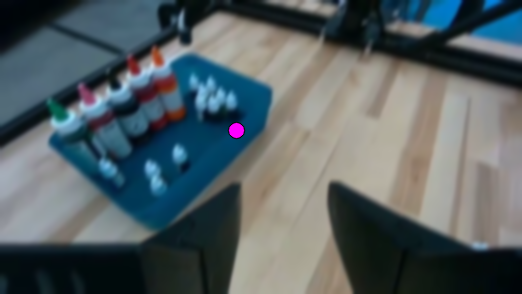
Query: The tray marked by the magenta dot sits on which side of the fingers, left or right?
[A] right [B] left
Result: [B]
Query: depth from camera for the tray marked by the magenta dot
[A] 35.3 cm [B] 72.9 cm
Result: [A]
